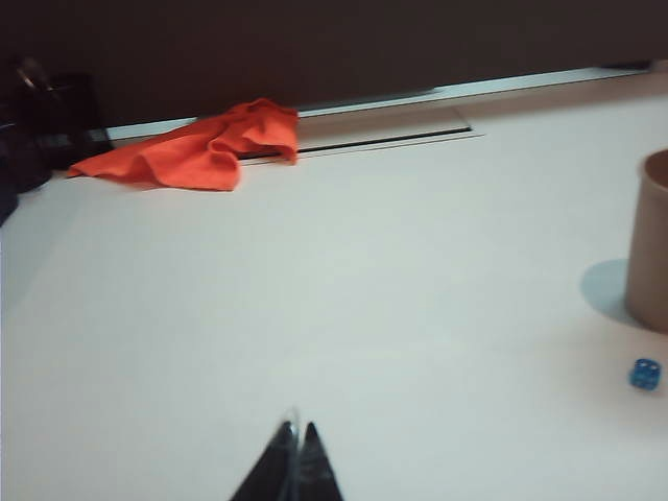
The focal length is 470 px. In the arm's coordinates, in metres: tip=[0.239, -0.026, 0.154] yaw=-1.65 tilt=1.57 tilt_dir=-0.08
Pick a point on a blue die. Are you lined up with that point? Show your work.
Blue die: pixel (645, 373)
Going straight down, the gripper lands: below the image
Error right in the image ≈ 0.151 m
Error up in the image ≈ 0.122 m
Image right, in the arm's axes = (cos(yaw), sin(yaw)) = (cos(-1.65), sin(-1.65)) = (-0.079, -0.997)
Image up, in the arm's axes = (-sin(yaw), cos(yaw)) = (0.997, -0.079)
Move = error right × image right + error up × image up = 0.151 × (-0.079, -0.997) + 0.122 × (0.997, -0.079) = (0.110, -0.160) m
New position = tip + move = (0.239, -0.026) + (0.110, -0.160) = (0.349, -0.186) m
Distance to move = √(0.110² + (-0.160)²) = 0.194 m
Lined up (within 0.02 m)? 0.194 ≥ 0.02, so no
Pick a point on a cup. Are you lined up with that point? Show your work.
Cup: pixel (648, 261)
Going straight down, the gripper lands: below the image
Error right in the image ≈ 0.171 m
Error up in the image ≈ 0.170 m
Image right, in the arm's axes = (cos(yaw), sin(yaw)) = (cos(-1.65), sin(-1.65)) = (-0.079, -0.997)
Image up, in the arm's axes = (-sin(yaw), cos(yaw)) = (0.997, -0.079)
Move = error right × image right + error up × image up = 0.171 × (-0.079, -0.997) + 0.170 × (0.997, -0.079) = (0.156, -0.184) m
New position = tip + move = (0.239, -0.026) + (0.156, -0.184) = (0.395, -0.210) m
Distance to move = √(0.156² + (-0.184)²) = 0.241 m
Lined up (within 0.02 m)? 0.241 ≥ 0.02, so no
